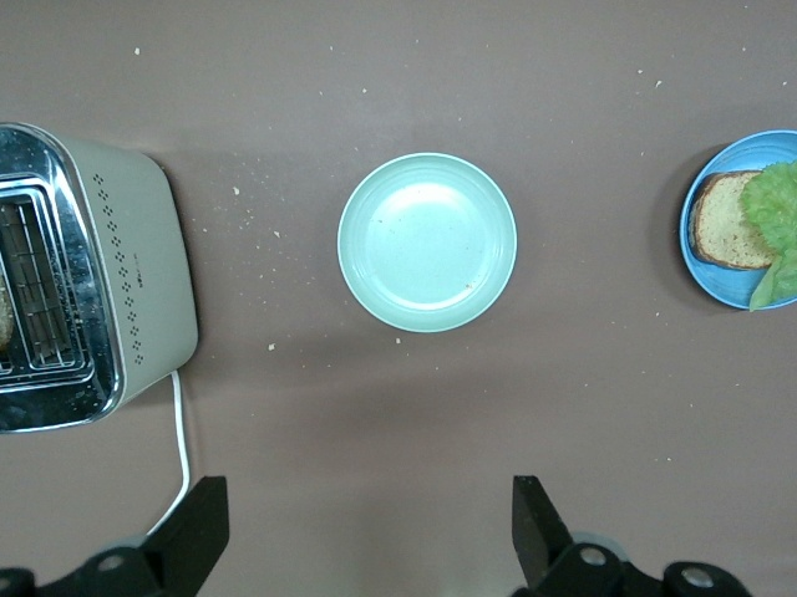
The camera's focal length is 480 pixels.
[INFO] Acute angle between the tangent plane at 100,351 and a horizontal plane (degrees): 13 deg
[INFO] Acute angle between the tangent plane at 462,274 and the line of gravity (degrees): 87 deg
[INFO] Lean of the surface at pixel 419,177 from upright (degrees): 70 deg
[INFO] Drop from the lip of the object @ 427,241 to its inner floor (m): 0.018 m
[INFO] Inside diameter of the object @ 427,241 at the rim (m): 0.177 m
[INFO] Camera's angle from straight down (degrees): 9 deg
